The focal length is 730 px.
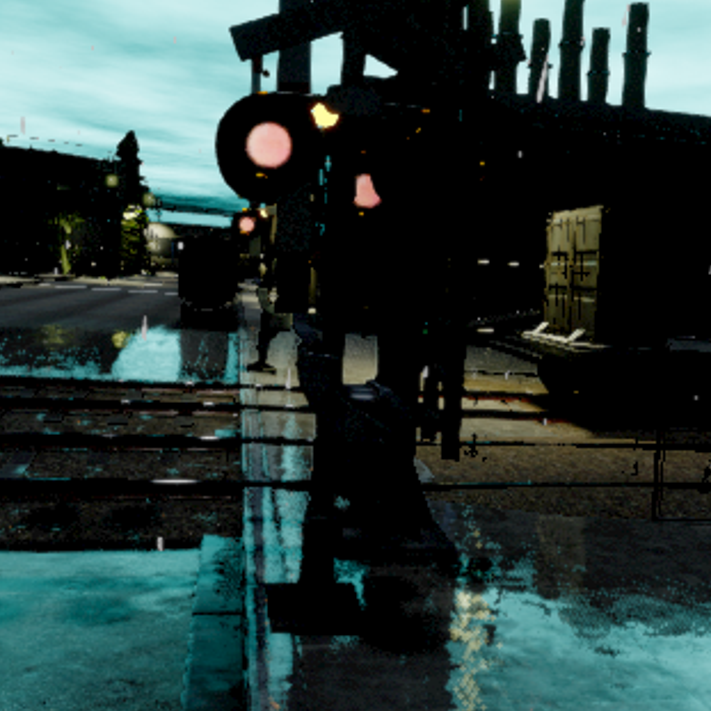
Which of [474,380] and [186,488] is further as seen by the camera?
[474,380]

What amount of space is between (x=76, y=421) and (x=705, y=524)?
362 inches

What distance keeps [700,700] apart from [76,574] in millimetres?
5004

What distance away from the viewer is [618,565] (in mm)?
7178

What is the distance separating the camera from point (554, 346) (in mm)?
14610

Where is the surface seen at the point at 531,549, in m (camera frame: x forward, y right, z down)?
(7.43, 1.71, 1.81)

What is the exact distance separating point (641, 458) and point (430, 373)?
16.7ft

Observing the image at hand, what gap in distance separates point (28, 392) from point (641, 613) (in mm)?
11485

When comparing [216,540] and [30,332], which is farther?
[30,332]

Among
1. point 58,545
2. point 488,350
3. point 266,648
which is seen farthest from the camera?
point 488,350

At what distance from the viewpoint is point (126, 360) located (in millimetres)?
19976

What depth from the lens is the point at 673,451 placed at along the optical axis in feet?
38.8

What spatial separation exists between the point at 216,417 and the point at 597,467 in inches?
250

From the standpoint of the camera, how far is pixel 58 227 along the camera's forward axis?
236 feet

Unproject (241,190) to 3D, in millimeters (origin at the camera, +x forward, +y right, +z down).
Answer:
(5563, -889, -1307)

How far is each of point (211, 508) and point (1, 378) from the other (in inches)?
315

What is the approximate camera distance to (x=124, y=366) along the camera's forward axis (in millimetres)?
18763

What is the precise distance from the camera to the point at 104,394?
14465 mm

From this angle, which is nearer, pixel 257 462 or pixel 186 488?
pixel 186 488

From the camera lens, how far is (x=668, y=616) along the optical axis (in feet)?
20.3

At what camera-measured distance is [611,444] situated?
1169cm

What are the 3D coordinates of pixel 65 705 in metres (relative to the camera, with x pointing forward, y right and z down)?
(5.01, -1.81, 2.13)

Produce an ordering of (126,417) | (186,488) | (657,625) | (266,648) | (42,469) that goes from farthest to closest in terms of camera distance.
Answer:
1. (126,417)
2. (42,469)
3. (186,488)
4. (657,625)
5. (266,648)
